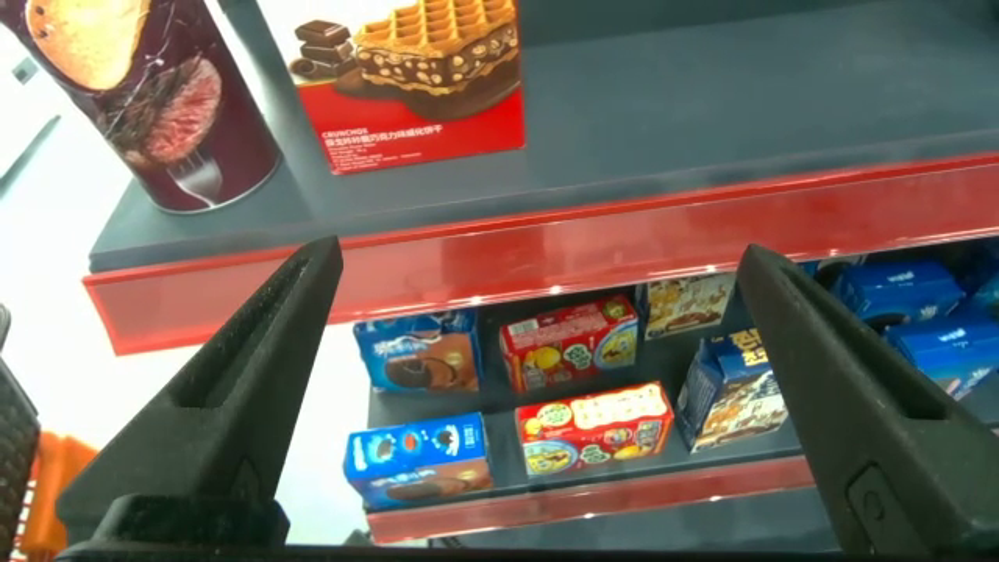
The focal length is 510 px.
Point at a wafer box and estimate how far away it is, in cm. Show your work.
Pixel: (403, 64)
Opposite edges: (297, 87), (520, 77)
Span in the image = √((520 - 297)² + (87 - 77)²) = 223 px
True span ≈ 8.7 cm
Distance from the camera = focal length × true span / span in the image = 510 × 8.7 / 223 = 19.9 cm
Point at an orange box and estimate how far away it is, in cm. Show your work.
Pixel: (581, 431)
Opposite edges: (522, 443), (671, 415)
Span in the image = √((671 - 522)² + (443 - 415)²) = 152 px
True span ≈ 13.3 cm
Distance from the camera = focal length × true span / span in the image = 510 × 13.3 / 152 = 44.6 cm
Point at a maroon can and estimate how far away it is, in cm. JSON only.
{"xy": [133, 53], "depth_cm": 17.3}
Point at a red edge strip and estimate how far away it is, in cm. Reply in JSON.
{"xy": [653, 492], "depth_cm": 49.4}
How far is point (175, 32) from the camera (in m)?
0.176
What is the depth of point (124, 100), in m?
0.181
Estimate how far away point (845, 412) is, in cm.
8.7
